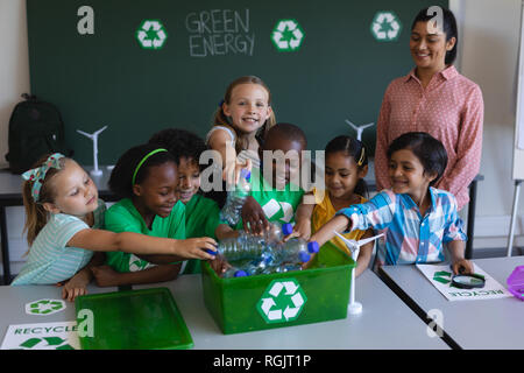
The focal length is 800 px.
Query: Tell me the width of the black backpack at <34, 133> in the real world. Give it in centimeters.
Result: 33.8 centimeters
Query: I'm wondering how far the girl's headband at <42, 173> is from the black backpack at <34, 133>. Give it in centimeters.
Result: 174.9 centimeters
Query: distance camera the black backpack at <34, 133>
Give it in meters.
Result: 4.012 meters
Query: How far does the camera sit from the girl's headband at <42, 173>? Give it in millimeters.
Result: 2351 millimeters
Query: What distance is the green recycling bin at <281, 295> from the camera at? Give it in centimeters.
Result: 206.1 centimeters
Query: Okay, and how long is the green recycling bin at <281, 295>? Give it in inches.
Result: 14.9 inches
